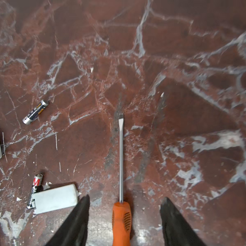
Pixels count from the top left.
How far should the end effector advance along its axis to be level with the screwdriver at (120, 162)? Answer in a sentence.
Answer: Measured along the approach axis, the fingertips are short of the screwdriver at (120, 162) by 72 mm.
